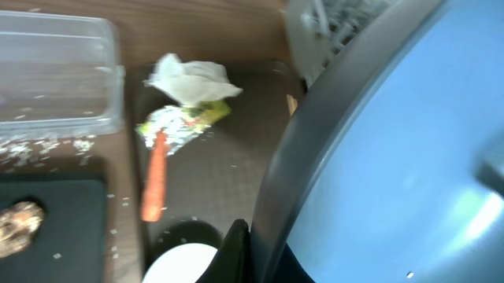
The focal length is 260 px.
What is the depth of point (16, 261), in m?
0.311
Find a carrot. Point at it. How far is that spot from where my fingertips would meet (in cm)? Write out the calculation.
Where the fingertips would meet: at (251, 232), depth ≈ 9.5 cm
Carrot: at (153, 203), depth ≈ 34.6 cm
Ahead = object depth − fingertip depth = 34.6 − 9.5 = 25.1 cm
Right of the fingertips ≈ -13.6 cm
Down from the fingertips ≈ 5.1 cm
Total distance = √(ahead² + right² + down²) = √(25.1² + (-13.6)² + 5.1²) = 29.0 cm
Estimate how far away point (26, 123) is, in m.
0.276
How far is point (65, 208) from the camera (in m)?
0.335
